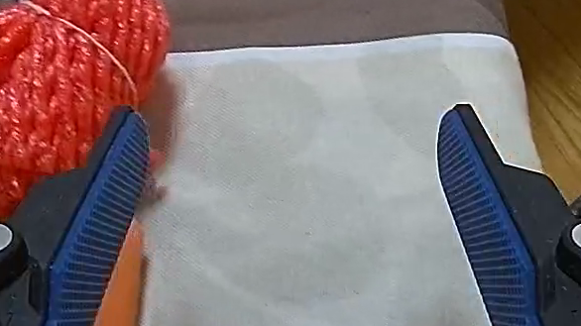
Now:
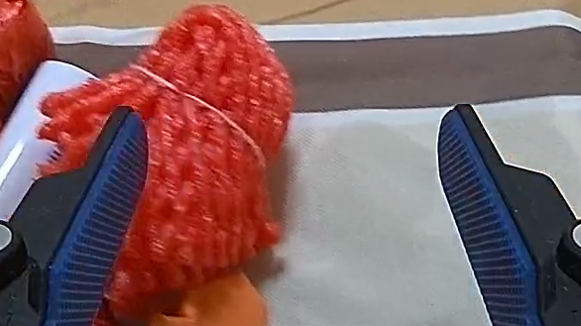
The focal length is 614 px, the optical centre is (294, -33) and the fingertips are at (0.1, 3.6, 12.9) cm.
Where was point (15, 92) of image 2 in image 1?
out of view
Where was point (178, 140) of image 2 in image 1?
[47, 59]
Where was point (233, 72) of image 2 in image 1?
out of view
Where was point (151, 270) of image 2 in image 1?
[17, 177]
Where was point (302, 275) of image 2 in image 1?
[182, 204]
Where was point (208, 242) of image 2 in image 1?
[70, 152]
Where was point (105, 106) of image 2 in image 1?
out of view
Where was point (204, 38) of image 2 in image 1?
out of view
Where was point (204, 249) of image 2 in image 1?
[66, 158]
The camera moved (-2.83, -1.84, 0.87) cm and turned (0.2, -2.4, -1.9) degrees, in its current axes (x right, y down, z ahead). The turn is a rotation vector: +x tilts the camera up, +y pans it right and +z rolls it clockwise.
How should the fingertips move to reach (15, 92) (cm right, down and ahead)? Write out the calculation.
Match in image 1: out of view, so can't triangulate
Estimated depth ≈ 16.6 cm
Right of the camera ≈ -8.3 cm
Down from the camera ≈ 3.7 cm
Offset = (right, down, depth) - fingertips = (-8.3, 3.7, 16.6) - (0.1, 3.6, 12.9) = (-8.4, 0.1, 3.7) cm
Between the fingers? no
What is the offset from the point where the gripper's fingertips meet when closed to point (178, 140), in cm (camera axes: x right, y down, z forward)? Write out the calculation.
Match in image 1: (47, 59)
Lens distortion: too large to triangulate
Estimated depth ≈ 13.3 cm
Right of the camera ≈ -2.6 cm
Down from the camera ≈ 3.9 cm
Offset = (right, down, depth) - fingertips = (-2.6, 3.9, 13.3) - (0.1, 3.6, 12.9) = (-2.7, 0.3, 0.4) cm
Between the fingers? maybe
